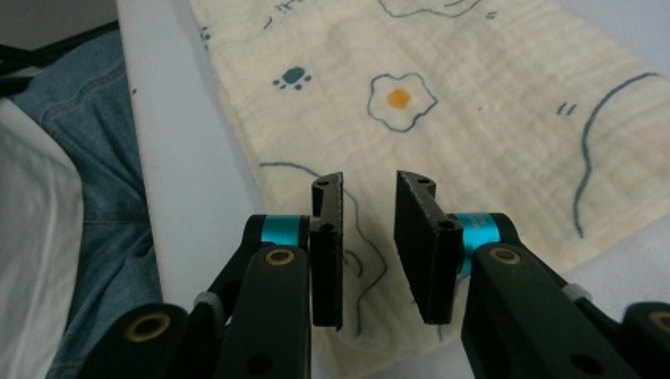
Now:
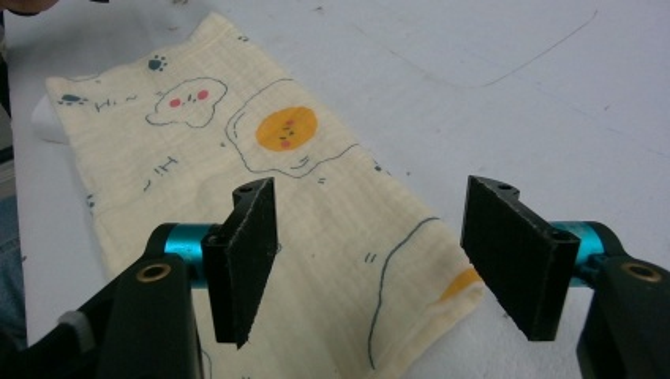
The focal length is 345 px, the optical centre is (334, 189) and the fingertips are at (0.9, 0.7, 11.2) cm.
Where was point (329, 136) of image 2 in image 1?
out of view
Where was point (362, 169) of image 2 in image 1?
[555, 4]
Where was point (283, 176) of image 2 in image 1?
[435, 16]
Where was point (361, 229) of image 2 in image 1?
[549, 73]
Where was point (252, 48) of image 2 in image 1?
out of view
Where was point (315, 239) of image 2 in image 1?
[481, 89]
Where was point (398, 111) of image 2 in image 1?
out of view
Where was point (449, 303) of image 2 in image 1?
out of view
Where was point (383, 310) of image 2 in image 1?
[597, 173]
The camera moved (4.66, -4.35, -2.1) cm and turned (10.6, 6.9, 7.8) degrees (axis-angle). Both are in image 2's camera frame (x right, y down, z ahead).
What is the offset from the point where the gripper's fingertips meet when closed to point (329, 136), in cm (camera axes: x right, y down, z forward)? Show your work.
In image 1: out of view, so can't triangulate
Estimated depth: about 19.0 cm
Right of the camera = (x - centre x) * depth / focal length = (329 - 334) * 19.0 / 345 = -0.3 cm
Down from the camera = (y - centre y) * depth / focal length = (136 - 189) * 19.0 / 345 = -2.9 cm
Offset = (right, down, depth) - fingertips = (-0.3, -2.9, 19.0) - (0.9, 0.7, 11.2) = (-1.2, -3.6, 7.8) cm
Is that point where the fingertips would close? no
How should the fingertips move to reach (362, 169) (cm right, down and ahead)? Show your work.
In image 1: (555, 4)
Lens distortion: small
With the camera's turn undone = (555, 4) rotated by (-10.6, -6.9, -7.8) degrees = (467, 66)
Parallax in x = 467 - 362 = 105 px
Pixels from centre = 467 - 334 = 133 px
Depth = (focal length * move right - pixels from centre * move ahead) / parallax = (345 * 4.66 - 133 * (-2.1)) / 105 = (1607.7 - (-279.3)) / 105 = 1887 / 105 = 18.0 cm
Right of the camera = (x - centre x) * depth / focal length = (362 - 334) * 18.0 / 345 = 1.5 cm
Down from the camera = (y - centre y) * depth / focal length = (169 - 189) * 18.0 / 345 = -1.0 cm
Offset = (right, down, depth) - fingertips = (1.5, -1.0, 18.0) - (0.9, 0.7, 11.2) = (0.6, -1.7, 6.8) cm
Is that point where the fingertips would close? no
